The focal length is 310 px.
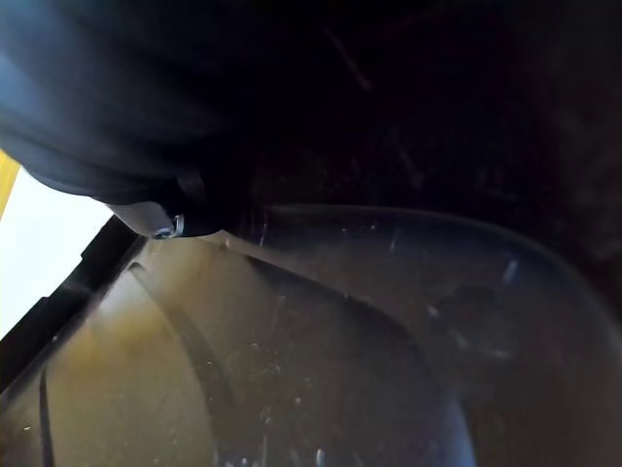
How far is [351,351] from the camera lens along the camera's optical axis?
3.19 inches

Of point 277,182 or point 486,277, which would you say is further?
point 277,182

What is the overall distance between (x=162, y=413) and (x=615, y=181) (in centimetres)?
13.9

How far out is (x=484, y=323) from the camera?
0.230 ft

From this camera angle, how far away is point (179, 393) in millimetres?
107

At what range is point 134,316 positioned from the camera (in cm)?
14.4

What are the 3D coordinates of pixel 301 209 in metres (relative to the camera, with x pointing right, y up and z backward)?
(0.002, 0.013, -0.106)

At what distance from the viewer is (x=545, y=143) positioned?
0.069 meters

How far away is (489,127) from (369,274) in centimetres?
4.7

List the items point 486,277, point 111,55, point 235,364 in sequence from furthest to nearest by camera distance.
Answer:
1. point 235,364
2. point 486,277
3. point 111,55

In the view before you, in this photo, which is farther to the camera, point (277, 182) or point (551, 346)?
point (277, 182)

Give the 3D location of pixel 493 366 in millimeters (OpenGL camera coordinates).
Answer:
(42, -25, -66)

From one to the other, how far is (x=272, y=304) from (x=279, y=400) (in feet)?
0.095

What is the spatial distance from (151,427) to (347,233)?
0.310ft

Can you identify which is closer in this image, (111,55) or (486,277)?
(111,55)

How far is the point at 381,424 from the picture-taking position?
7.0 cm

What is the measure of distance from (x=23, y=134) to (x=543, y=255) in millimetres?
117

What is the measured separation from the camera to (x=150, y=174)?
0.260ft

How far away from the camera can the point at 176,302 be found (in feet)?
0.434

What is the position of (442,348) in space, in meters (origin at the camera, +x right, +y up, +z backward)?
(0.034, -0.023, -0.072)

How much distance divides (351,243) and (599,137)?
0.197ft

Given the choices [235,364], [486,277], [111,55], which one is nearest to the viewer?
[111,55]

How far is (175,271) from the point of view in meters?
0.141
